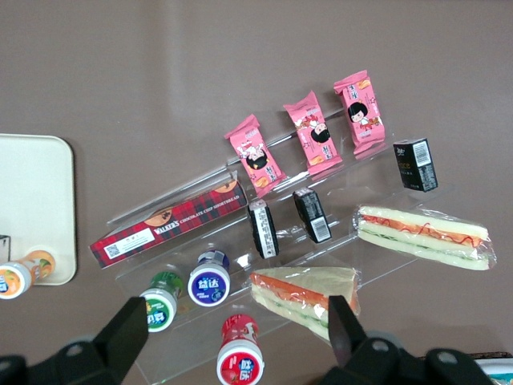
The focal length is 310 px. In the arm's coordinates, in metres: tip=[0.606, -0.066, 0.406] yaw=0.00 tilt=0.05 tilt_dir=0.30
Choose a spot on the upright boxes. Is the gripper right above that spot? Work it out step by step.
Upright boxes: pixel (313, 216)
Spot straight below the gripper: (245, 205)
Error right in the image ≈ 0.095 m
Error up in the image ≈ -0.014 m
Image right, in the arm's axes = (cos(yaw), sin(yaw)) = (cos(0.00), sin(0.00)) = (1.000, 0.000)
Image up, in the arm's axes = (-sin(yaw), cos(yaw)) = (0.000, 1.000)
Move = error right × image right + error up × image up = 0.095 × (1.000, 0.000) + (-0.014) × (0.000, 1.000) = (0.095, -0.014) m
Goal = tip + move = (0.606, -0.066) + (0.095, -0.014) = (0.701, -0.080) m
Distance to move = √(0.095² + (-0.014)²) = 0.096 m
Lined up (within 0.02 m)? 0.096 ≥ 0.02, so no
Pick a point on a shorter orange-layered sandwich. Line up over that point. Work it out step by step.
Shorter orange-layered sandwich: pixel (304, 293)
Spot straight below the gripper: (245, 205)
Error right in the image ≈ 0.069 m
Error up in the image ≈ -0.094 m
Image right, in the arm's axes = (cos(yaw), sin(yaw)) = (cos(0.00), sin(0.00)) = (1.000, 0.000)
Image up, in the arm's axes = (-sin(yaw), cos(yaw)) = (0.000, 1.000)
Move = error right × image right + error up × image up = 0.069 × (1.000, 0.000) + (-0.094) × (0.000, 1.000) = (0.069, -0.094) m
Goal = tip + move = (0.606, -0.066) + (0.069, -0.094) = (0.675, -0.160) m
Distance to move = √(0.069² + (-0.094)²) = 0.117 m
Lined up to begin with (within 0.02 m)? 0.117 ≥ 0.02, so no
